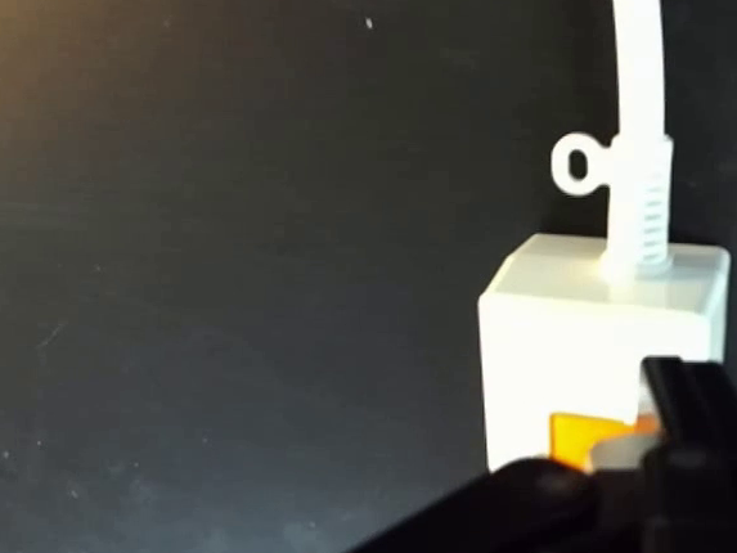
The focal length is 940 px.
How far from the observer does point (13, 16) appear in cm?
27.9

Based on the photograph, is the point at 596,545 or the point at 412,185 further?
the point at 412,185

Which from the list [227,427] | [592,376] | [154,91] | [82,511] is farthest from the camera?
[82,511]

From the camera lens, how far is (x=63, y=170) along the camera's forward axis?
0.294m

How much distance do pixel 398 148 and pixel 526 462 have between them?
13.6 centimetres

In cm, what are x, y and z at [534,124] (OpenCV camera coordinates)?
(4.0, -3.6, 22.4)

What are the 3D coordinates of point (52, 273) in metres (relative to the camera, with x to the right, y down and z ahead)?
(-0.097, 0.000, 0.314)

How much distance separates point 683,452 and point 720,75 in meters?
0.109

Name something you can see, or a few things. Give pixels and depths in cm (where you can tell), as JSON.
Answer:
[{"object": "ribbed sleeve", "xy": [643, 205], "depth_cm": 19.6}, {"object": "orange button", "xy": [584, 437]}]

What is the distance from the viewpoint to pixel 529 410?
0.209 metres

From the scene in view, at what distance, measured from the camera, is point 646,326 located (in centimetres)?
18.8

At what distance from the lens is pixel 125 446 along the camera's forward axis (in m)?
0.333

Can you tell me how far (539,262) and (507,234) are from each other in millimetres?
24

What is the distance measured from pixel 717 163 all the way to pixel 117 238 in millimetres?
176

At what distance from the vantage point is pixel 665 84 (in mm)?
207

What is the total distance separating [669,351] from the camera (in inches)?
7.38

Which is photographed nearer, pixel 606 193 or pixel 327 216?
pixel 606 193

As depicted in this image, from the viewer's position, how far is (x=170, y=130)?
0.271 meters
